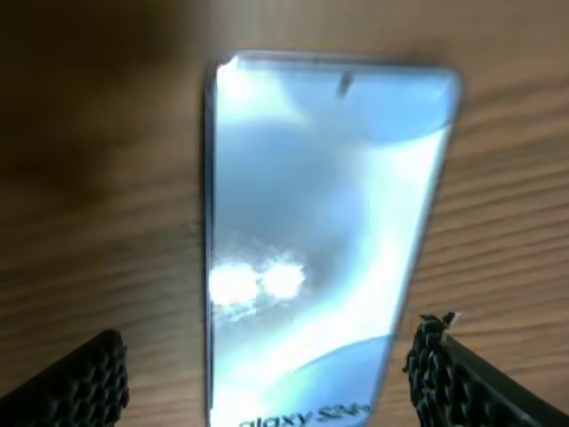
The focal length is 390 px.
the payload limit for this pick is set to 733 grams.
**Question:** Is pixel (x=249, y=152) less than 30 centimetres from the camera? Return a boolean.
**Answer:** true

**Question:** How far away does the phone at (x=321, y=225) sit from the point where this was shot?
**Answer:** The phone at (x=321, y=225) appears at a camera distance of 13.4 centimetres.

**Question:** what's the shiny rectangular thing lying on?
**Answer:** a brown wood-grain surface

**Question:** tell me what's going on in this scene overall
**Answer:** a pale, glossy phone-shaped object with galaxy lettering near its bottom lies on a brown wood-grain surface. bright light reflects off its front, and two black textured gripper fingers show at the lower left and right. the picture is a bit blurry.

**Question:** Pixel (x=260, y=212) — depth?
**Answer:** The estimated depth of pixel (x=260, y=212) from the camera is 12.7 centimetres.

**Question:** Check if pixel (x=366, y=199) is closer to camera than pixel (x=283, y=399). Return a boolean.
**Answer:** true

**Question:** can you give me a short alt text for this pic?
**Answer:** a shiny, pale phone-like object lies between two black gripper fingers on brown wood grain.

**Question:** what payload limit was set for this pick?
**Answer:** the payload limit is 733 grams.

